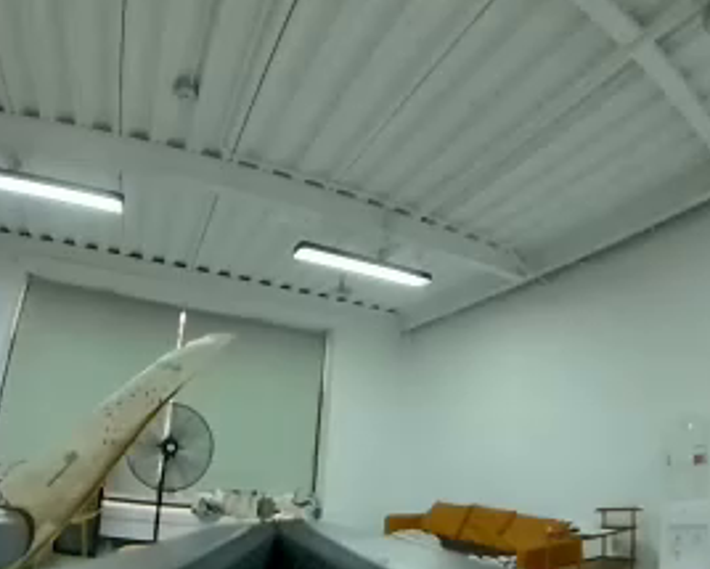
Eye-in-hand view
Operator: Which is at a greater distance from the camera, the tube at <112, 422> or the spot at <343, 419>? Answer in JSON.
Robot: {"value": "spot at <343, 419>"}
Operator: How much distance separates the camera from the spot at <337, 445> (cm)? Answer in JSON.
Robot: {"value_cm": 447.5}
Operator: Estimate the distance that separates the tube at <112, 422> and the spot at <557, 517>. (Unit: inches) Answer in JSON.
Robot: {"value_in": 150.0}
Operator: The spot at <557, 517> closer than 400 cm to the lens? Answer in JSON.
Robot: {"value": true}
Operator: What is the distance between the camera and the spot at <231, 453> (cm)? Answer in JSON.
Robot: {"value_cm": 396.5}
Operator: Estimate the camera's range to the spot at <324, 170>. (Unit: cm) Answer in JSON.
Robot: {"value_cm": 273.2}
